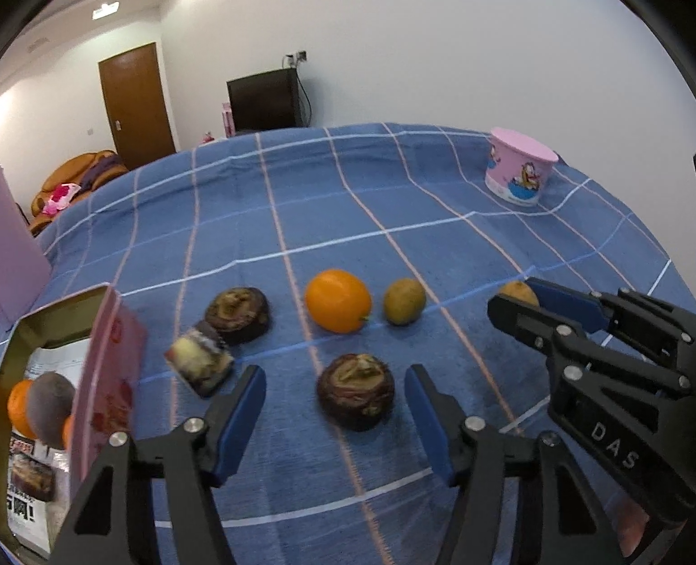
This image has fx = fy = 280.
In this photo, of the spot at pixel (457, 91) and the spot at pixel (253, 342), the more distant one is the spot at pixel (457, 91).
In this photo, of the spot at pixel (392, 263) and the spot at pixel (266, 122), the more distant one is the spot at pixel (266, 122).
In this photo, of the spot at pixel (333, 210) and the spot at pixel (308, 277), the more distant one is the spot at pixel (333, 210).
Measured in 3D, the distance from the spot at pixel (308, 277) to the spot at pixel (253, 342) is 7 cm.
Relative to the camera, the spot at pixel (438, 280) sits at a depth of 20 cm.
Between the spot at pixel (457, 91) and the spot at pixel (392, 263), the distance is 102 cm.
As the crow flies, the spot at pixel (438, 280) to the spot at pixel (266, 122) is 174 cm.
